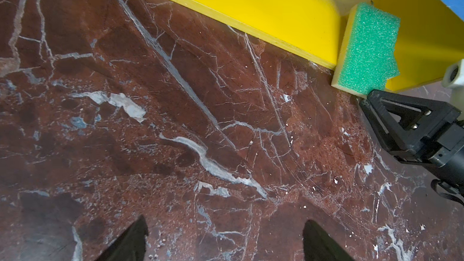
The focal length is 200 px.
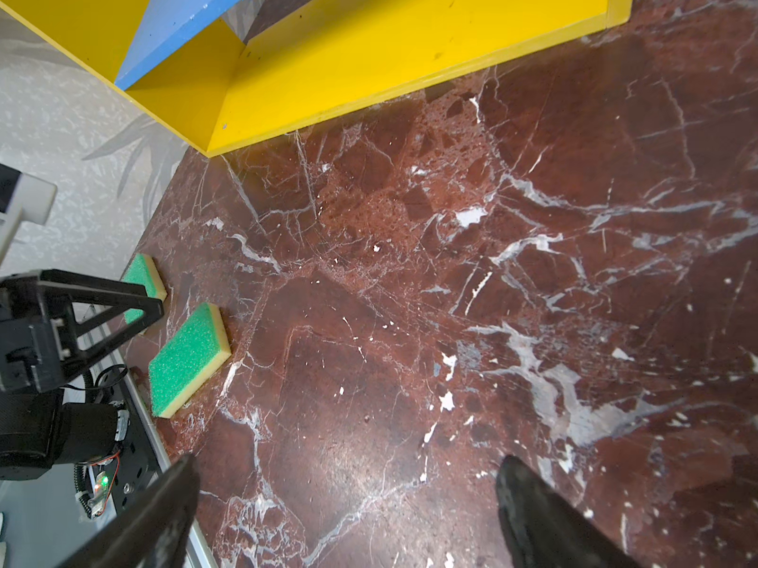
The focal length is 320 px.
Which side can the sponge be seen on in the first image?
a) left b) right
b
